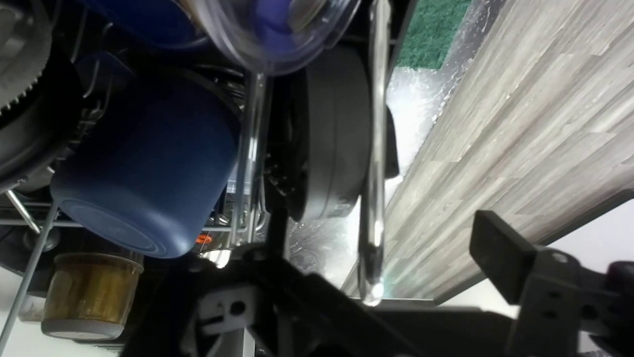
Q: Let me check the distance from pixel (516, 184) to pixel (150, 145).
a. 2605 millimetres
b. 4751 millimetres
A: a
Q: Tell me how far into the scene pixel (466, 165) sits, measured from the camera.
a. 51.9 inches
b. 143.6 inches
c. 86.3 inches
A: c
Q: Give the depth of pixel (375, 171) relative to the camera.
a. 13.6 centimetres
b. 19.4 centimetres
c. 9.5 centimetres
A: a
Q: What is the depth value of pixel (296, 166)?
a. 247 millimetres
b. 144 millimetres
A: b
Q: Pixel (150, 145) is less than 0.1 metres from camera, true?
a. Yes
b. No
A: b
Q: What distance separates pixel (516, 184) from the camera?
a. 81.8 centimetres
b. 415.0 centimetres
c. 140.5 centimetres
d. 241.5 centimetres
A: d
